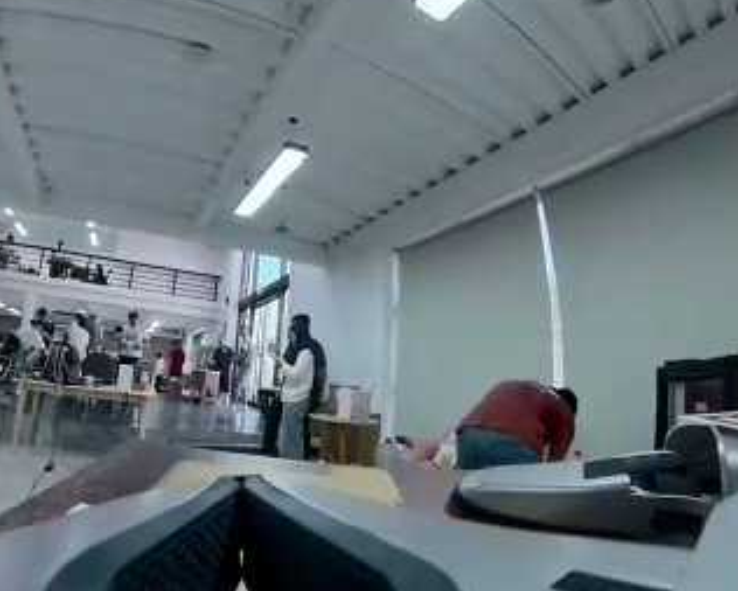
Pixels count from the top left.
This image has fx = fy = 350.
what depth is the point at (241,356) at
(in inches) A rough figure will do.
198 in
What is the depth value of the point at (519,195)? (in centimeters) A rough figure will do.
305 cm
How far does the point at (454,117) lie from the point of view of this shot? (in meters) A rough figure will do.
2.66 m
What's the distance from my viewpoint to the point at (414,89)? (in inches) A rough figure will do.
92 in
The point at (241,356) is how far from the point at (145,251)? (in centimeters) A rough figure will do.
221 cm
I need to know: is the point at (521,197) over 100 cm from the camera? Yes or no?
Yes
